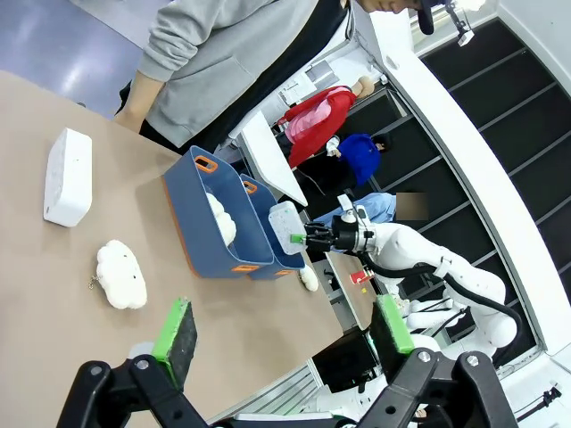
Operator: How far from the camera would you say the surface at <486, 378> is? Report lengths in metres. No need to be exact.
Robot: Looks like 0.08 metres.
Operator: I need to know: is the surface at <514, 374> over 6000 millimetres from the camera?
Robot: No
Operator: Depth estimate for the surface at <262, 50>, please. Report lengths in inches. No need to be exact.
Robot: Somewhere near 28 inches.
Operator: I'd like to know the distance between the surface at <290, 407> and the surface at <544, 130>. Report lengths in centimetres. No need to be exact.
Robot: 410 centimetres
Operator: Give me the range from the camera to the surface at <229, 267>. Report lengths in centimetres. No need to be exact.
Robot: 61 centimetres from the camera.
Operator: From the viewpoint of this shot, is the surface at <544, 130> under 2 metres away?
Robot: No
